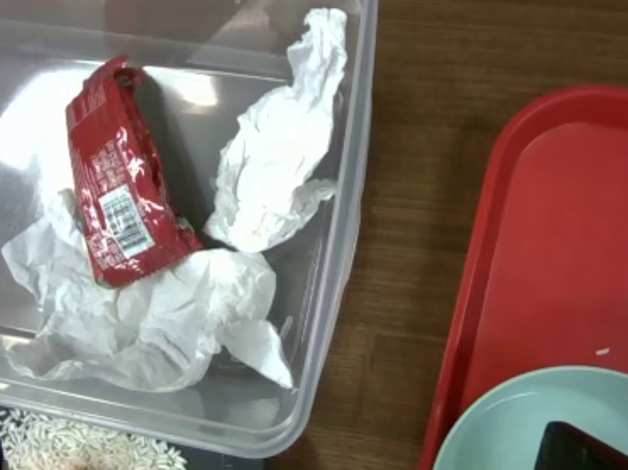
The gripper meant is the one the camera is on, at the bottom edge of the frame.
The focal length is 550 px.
TCP advance needed to reach the red wrapper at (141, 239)	6.6 inches
end effector lateral offset to the red wrapper	2.5 inches left
end effector approach offset of the white napkin at (268, 198)	6.7 inches
